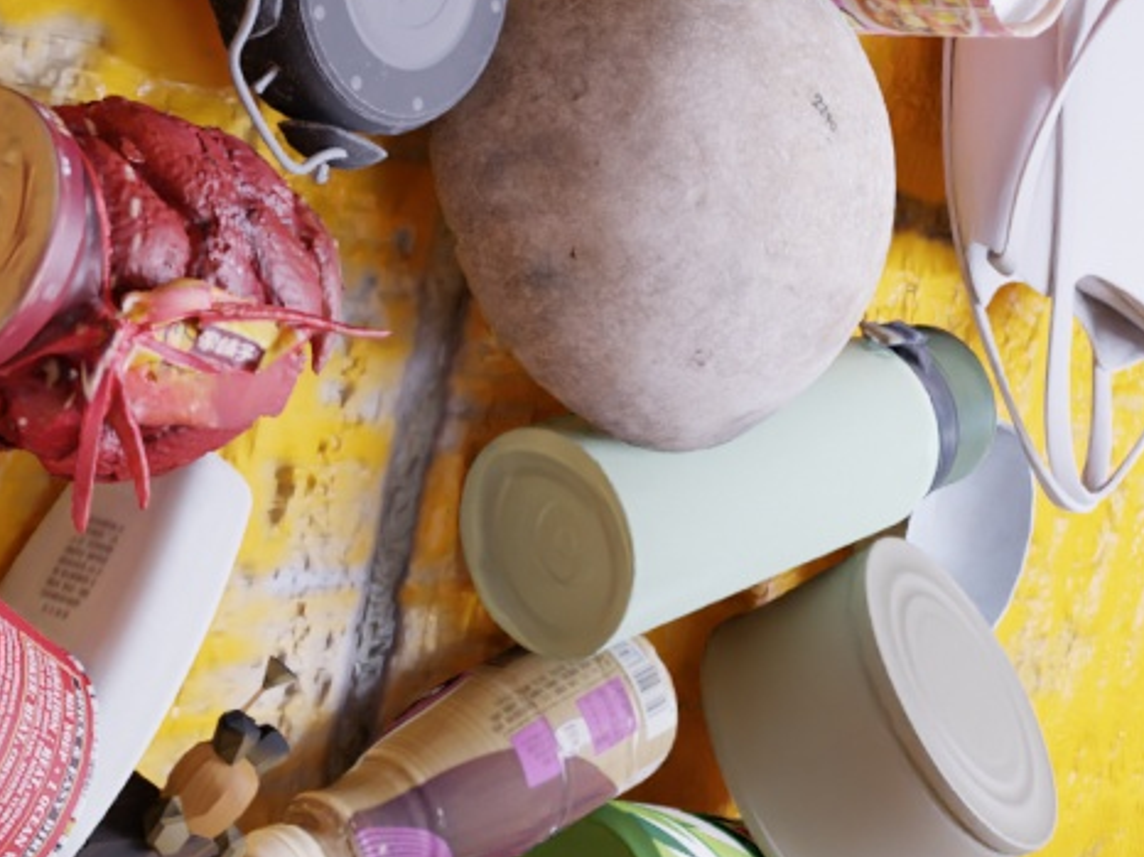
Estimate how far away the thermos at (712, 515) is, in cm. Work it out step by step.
Opposite edges: (468, 576), (985, 373)
Actual size parallel to the image plane ≈ 19.7 cm
Size in the image = sqrt((985 - 468)^2 + (576 - 373)^2) = 555 px
Focal length ≈ 2250 px
Distance = focal length * actual size / size in the image = 2250 * 19.7 / 555 = 79.9 cm
